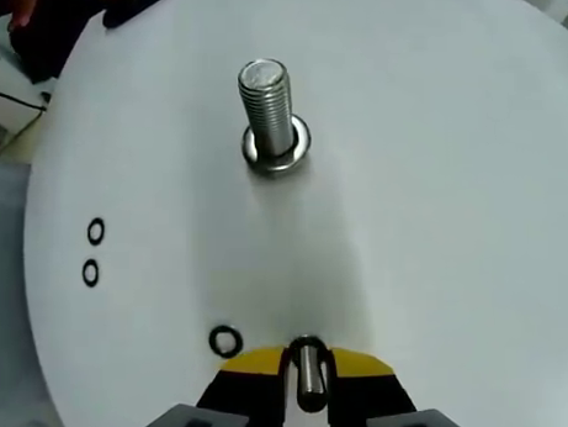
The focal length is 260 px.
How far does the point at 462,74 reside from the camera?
16.2 centimetres

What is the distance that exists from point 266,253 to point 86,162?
16.3cm

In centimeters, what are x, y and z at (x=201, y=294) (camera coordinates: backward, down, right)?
(-13.2, 4.3, -4.5)

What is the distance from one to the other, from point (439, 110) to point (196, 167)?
0.168 m

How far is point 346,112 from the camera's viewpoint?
154 mm

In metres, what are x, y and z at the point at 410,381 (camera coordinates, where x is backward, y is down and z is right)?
(-0.112, 0.093, 0.071)

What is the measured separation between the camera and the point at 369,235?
0.441ft

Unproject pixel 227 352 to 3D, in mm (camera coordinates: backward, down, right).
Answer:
(-124, 73, -31)

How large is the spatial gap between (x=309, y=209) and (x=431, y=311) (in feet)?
0.296

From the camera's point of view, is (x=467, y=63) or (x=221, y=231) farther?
(x=467, y=63)

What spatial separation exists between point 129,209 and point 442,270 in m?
0.194

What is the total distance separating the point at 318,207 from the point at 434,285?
0.079 metres

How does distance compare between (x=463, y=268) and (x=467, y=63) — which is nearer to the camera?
(x=463, y=268)

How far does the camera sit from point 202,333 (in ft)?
0.416

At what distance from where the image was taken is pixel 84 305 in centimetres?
13.5

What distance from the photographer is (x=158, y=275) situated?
13.6cm

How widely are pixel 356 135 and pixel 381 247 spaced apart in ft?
0.224

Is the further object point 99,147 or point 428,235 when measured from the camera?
point 99,147

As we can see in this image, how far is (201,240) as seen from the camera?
0.458 feet

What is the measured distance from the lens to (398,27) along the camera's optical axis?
0.581 ft

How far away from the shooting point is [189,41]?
18.4cm
